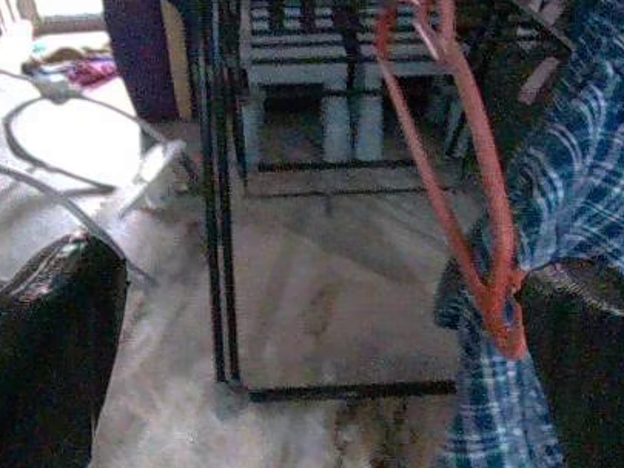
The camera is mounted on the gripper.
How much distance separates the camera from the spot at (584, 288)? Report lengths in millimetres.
approximately 89 millimetres

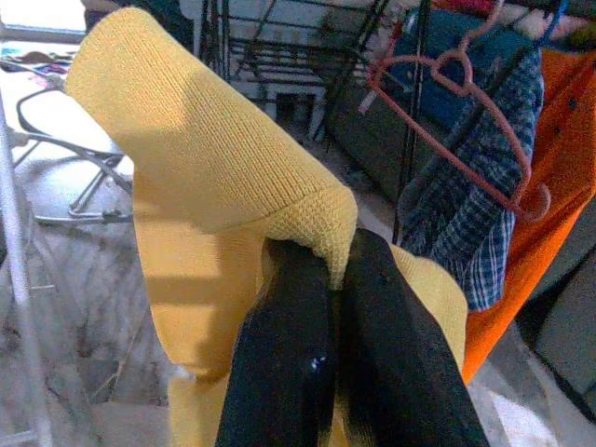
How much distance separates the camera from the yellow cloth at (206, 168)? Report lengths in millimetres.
approximately 77 millimetres

